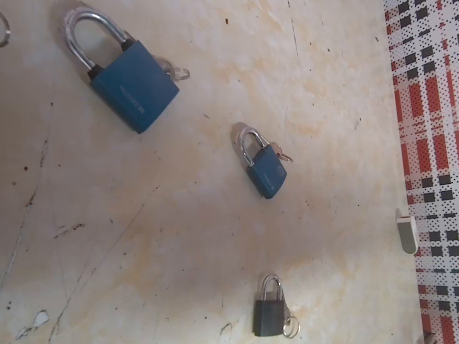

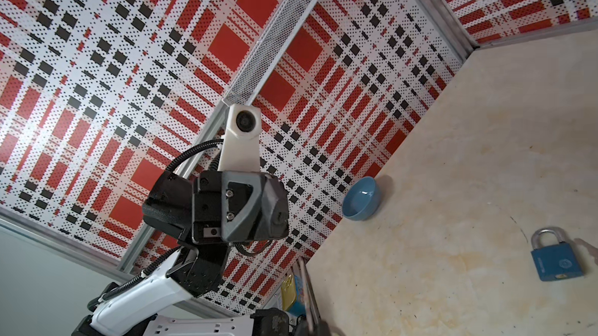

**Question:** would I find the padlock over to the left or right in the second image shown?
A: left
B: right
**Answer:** B

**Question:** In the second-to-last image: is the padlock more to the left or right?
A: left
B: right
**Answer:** A

